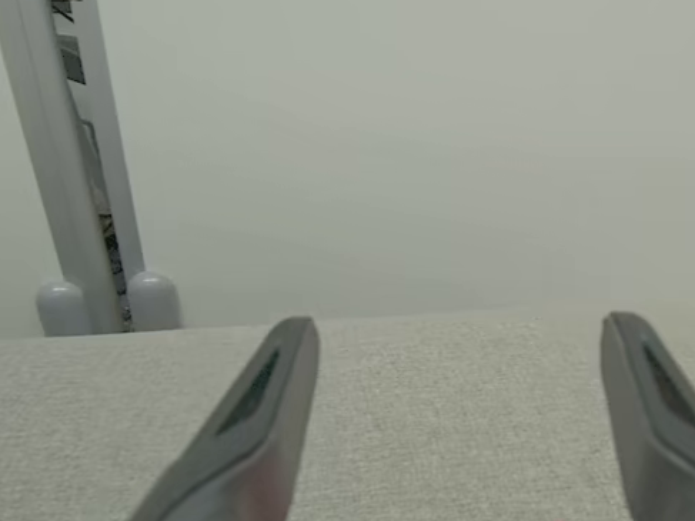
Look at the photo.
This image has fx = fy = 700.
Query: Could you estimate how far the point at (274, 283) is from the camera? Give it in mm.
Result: 665
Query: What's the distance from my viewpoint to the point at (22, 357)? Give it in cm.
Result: 33.4
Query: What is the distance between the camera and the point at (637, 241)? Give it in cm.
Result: 65.5
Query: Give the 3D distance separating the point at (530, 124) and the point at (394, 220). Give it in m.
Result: 0.146
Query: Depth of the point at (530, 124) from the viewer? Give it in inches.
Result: 23.4
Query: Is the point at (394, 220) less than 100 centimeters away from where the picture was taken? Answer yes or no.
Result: yes
